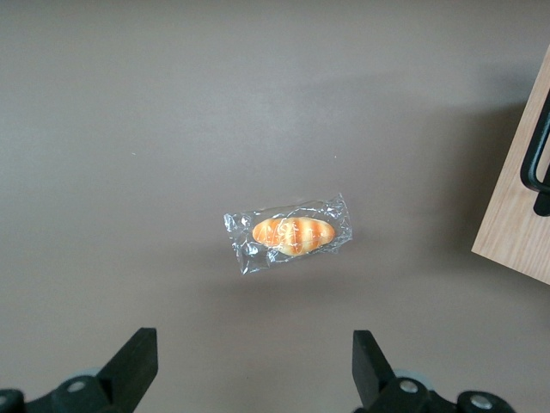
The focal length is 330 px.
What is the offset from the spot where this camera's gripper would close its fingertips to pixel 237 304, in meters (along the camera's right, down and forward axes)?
(-0.058, 0.112, 0.425)

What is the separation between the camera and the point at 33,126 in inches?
21.28

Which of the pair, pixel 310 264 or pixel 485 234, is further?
pixel 310 264

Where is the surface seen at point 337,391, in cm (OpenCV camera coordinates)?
(11.1, 33.5, 61.5)

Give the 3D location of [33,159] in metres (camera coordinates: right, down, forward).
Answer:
(-0.403, -0.085, 0.548)

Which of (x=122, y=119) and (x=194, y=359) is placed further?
(x=194, y=359)

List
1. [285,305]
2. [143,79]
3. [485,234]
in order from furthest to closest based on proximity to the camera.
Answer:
1. [285,305]
2. [143,79]
3. [485,234]

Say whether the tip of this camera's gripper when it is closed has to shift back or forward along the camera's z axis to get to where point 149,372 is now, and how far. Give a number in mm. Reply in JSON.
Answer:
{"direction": "back", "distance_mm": 22}

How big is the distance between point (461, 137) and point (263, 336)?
485mm

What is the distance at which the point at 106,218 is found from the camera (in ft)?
1.845

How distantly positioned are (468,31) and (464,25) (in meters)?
0.012

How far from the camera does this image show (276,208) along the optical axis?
0.564m

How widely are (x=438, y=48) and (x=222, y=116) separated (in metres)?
0.366

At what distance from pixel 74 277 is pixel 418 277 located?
60.5 cm

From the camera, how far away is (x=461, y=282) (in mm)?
594

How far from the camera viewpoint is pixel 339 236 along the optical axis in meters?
0.572

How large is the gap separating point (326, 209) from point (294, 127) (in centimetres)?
14.7

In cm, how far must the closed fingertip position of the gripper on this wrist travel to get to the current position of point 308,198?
41.1

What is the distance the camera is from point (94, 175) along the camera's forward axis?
0.552 metres

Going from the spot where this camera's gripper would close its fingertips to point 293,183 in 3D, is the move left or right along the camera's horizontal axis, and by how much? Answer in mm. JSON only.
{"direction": "right", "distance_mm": 39}

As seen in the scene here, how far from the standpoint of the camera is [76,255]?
57.1cm

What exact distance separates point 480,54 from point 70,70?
0.659 meters

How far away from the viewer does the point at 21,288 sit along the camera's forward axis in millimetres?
580

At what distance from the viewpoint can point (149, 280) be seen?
0.579 m

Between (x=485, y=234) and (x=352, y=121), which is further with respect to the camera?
(x=352, y=121)

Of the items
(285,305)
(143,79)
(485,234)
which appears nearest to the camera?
(485,234)

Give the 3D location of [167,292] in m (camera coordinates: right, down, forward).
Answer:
(-0.193, 0.143, 0.582)
